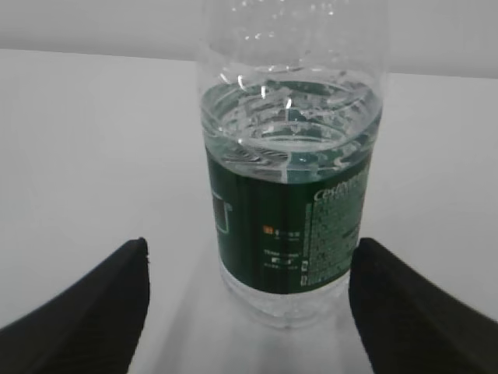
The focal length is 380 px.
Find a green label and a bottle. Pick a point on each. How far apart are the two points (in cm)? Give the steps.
Green label: pixel (288, 237), depth ≈ 12.6 cm
Bottle: pixel (270, 167), depth ≈ 11.3 cm
Offset in the image plane ≈ 2.4 cm
Depth offset = 12.6 − 11.3 = 1.3 cm
Distance = √(offset in the image plane² + depth offset²) = √(2.4² + 1.3²) = 2.7 cm
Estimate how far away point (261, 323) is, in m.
0.16
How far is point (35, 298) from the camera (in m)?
0.18
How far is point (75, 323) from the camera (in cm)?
7.4
